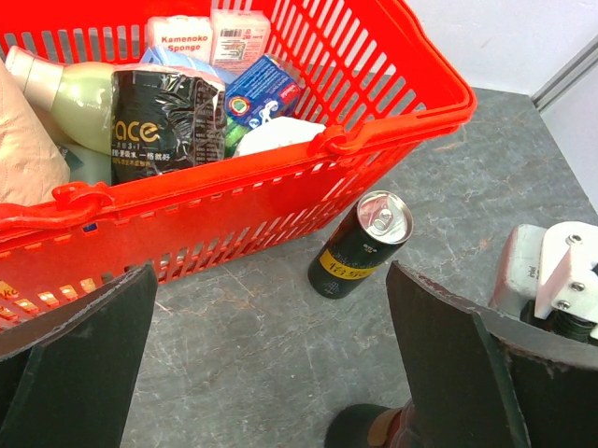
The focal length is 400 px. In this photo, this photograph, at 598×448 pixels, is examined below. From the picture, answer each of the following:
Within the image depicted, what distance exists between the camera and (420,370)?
0.389 ft

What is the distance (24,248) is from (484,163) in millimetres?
664

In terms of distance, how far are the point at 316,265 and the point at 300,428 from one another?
16.4 centimetres

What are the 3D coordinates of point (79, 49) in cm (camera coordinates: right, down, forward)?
(-24.4, -19.6, 43.3)

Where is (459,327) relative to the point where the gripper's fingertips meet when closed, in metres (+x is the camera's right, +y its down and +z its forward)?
(0.047, 0.005, -0.053)

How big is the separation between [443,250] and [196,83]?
399 millimetres

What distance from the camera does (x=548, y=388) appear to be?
2.57 inches

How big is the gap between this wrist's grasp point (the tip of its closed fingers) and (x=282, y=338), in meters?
0.299

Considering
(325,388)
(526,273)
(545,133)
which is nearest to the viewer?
(526,273)

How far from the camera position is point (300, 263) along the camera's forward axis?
1.578ft

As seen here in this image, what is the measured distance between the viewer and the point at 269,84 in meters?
0.445

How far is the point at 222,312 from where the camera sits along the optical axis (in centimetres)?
42.3

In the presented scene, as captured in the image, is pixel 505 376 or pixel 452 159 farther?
pixel 452 159

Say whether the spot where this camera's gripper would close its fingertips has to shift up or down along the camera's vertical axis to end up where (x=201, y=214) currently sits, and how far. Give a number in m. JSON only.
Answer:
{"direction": "up", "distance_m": 0.026}

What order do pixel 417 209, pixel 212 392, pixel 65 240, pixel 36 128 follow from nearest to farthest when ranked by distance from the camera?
pixel 65 240 < pixel 36 128 < pixel 212 392 < pixel 417 209

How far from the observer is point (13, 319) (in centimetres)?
29.5

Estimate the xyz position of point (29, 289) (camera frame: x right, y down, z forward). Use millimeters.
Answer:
(-180, 44, 257)

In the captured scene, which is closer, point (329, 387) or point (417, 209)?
point (329, 387)

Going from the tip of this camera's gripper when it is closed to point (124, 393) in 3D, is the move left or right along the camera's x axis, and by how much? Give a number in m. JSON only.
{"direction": "left", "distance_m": 0.041}

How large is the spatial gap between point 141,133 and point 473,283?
1.488 feet

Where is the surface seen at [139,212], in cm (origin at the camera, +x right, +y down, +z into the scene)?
(-8.3, -0.6, 20.5)

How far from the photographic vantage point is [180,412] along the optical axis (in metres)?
0.365

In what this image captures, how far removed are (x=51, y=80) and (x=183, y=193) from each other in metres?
0.240

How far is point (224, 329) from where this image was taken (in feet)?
1.359

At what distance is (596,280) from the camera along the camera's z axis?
0.132m

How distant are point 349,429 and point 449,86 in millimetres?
314

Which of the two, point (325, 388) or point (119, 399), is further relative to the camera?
point (325, 388)
